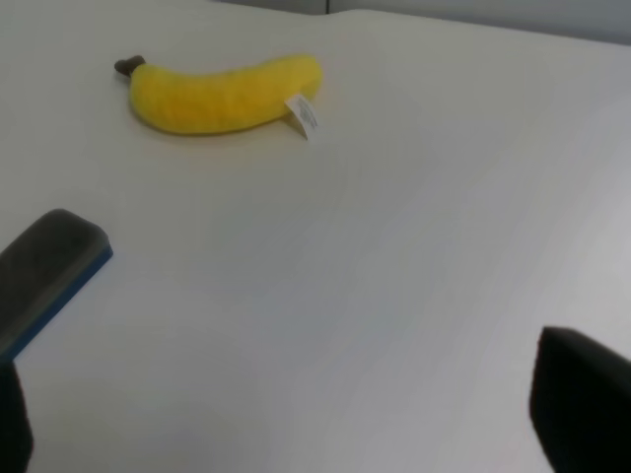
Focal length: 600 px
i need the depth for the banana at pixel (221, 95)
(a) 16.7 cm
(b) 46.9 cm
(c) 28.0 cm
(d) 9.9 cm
(b)

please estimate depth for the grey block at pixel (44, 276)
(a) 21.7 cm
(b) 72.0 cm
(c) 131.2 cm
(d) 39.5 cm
(d)

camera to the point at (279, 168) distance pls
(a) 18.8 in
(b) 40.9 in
(a)

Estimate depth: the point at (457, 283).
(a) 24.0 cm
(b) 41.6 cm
(b)

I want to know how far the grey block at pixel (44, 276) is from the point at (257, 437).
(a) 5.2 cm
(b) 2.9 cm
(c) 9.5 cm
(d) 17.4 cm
(d)

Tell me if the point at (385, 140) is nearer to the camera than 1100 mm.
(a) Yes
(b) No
(a)

